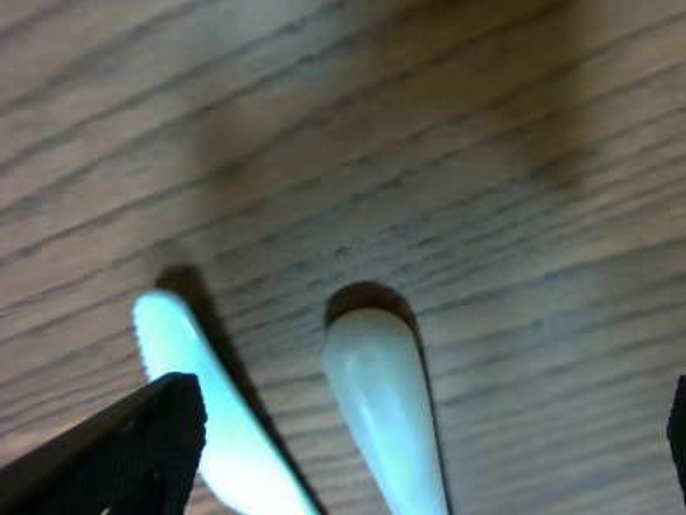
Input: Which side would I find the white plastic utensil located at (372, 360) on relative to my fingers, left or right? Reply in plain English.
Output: Left, no doubt.
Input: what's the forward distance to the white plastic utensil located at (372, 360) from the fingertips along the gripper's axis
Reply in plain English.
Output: Roughly 30 millimeters ahead of the tips.
